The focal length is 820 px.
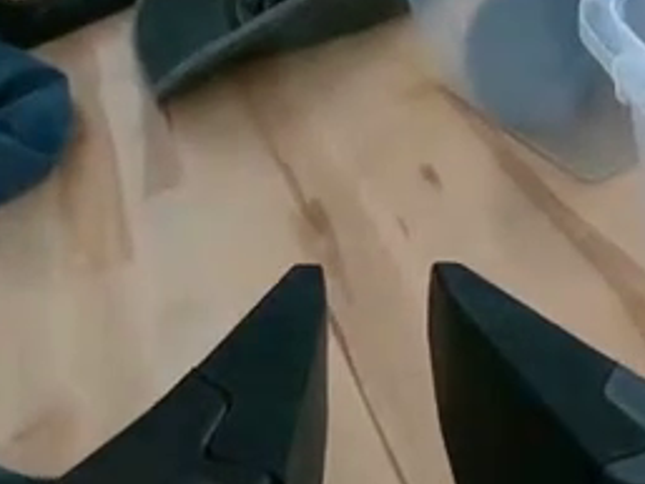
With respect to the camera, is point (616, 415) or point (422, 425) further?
point (422, 425)

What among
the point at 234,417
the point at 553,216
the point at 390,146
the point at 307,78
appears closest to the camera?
the point at 234,417

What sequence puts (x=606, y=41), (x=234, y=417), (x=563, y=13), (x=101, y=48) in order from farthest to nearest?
(x=101, y=48) → (x=563, y=13) → (x=606, y=41) → (x=234, y=417)

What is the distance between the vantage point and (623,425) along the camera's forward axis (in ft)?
0.216

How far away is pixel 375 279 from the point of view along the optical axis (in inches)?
16.30

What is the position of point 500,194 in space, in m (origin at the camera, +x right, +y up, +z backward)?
(0.094, 0.026, -0.430)

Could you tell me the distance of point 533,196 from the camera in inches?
16.64

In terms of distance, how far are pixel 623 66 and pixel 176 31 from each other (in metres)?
0.441

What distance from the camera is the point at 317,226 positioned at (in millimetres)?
453

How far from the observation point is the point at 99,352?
1.423 ft

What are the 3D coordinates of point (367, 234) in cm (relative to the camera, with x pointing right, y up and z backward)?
(2.4, 0.5, -43.8)

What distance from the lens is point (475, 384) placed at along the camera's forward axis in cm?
8.6

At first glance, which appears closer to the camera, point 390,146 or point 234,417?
point 234,417

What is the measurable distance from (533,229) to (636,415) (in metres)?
0.351

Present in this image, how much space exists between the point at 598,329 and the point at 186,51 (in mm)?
375

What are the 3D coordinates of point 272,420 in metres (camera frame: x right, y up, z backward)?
(-0.004, -0.014, -0.067)

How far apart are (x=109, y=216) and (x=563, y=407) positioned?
47.1 cm

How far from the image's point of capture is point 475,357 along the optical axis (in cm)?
8.6

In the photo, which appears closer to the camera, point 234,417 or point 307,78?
point 234,417

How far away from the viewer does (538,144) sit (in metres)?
0.436

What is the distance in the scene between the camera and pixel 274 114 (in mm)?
538

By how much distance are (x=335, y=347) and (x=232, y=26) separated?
1.031 feet

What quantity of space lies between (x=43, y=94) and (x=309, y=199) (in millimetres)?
243
